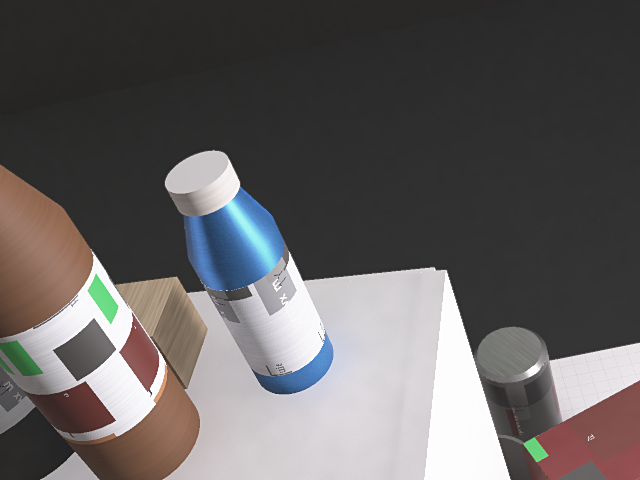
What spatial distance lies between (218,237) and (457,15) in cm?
292.1

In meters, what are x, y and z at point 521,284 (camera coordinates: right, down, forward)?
(0.483, 0.107, 1.933)

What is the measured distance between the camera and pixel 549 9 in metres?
2.893

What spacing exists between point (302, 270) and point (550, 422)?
1.504m

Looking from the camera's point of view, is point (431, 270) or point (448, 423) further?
point (431, 270)

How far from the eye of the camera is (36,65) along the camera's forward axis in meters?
3.577

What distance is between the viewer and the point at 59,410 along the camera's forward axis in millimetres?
359

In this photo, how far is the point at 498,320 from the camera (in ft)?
6.139

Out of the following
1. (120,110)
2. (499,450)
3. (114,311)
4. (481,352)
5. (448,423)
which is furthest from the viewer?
(120,110)

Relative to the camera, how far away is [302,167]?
263.1 centimetres

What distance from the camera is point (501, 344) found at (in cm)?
74.1

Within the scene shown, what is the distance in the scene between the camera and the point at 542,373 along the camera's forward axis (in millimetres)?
718

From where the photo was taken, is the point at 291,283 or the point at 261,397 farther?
the point at 261,397

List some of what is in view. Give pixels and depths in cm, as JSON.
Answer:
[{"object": "bottle", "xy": [249, 275], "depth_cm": 36.3}]

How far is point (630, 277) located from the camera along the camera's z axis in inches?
72.50

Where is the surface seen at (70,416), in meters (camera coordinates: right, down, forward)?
(-0.112, 0.079, 0.361)

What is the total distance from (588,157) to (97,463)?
203.4 centimetres

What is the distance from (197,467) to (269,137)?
2498 millimetres
